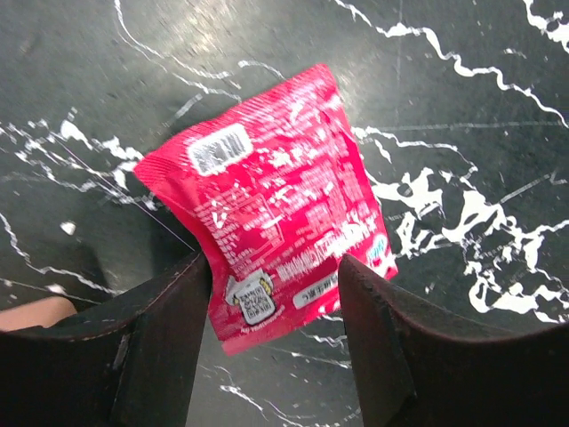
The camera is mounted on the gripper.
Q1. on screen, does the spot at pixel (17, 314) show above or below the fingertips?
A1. Below

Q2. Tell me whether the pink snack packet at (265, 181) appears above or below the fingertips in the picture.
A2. Above

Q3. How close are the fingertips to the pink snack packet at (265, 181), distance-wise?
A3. About 3.5 centimetres

